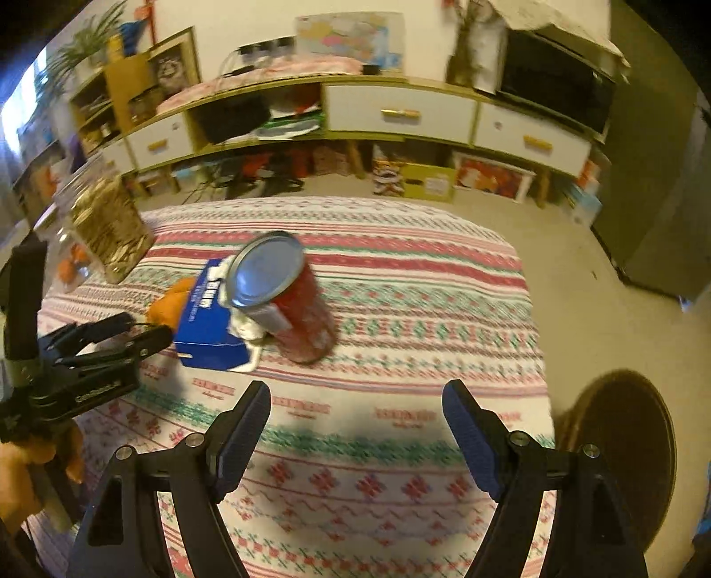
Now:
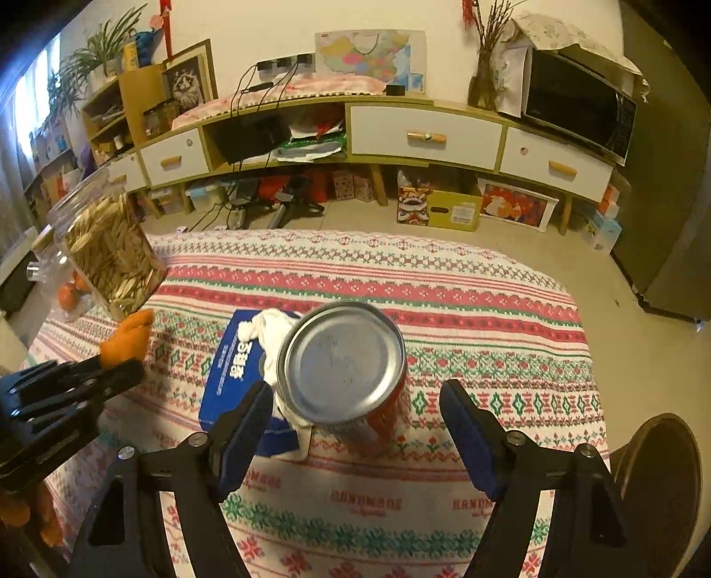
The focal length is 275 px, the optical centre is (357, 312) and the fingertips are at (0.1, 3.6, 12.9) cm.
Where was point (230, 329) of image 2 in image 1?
[203, 273]
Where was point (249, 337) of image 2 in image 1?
[216, 277]
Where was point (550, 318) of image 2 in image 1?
[486, 264]
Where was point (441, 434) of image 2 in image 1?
[367, 352]
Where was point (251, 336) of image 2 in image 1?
[217, 276]
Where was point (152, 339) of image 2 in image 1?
[141, 291]
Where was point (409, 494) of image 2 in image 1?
[337, 401]
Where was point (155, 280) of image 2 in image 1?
[145, 246]
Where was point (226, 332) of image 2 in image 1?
[200, 276]
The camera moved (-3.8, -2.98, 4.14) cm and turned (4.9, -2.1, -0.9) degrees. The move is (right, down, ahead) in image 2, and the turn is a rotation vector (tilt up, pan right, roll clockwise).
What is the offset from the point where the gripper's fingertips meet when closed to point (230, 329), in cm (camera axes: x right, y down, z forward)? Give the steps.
Match in image 1: (203, 273)
Lens distortion: too large to triangulate
Depth by eye ≈ 17.8 cm
Right of the camera ≈ -8.9 cm
Down from the camera ≈ 1.1 cm
From the fingertips = (right, down, depth) - fingertips = (-8.9, 1.1, 17.8) - (0.1, 3.6, 12.9) = (-9.0, -2.5, 4.9) cm
Between the fingers? no
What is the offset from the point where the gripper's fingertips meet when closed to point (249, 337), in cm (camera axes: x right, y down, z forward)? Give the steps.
Match in image 1: (216, 277)
Lens distortion: too large to triangulate
Depth by eye ≈ 16.9 cm
Right of the camera ≈ -7.1 cm
Down from the camera ≈ 1.6 cm
From the fingertips = (right, down, depth) - fingertips = (-7.1, 1.6, 16.9) - (0.1, 3.6, 12.9) = (-7.2, -2.0, 4.0) cm
Between the fingers? no
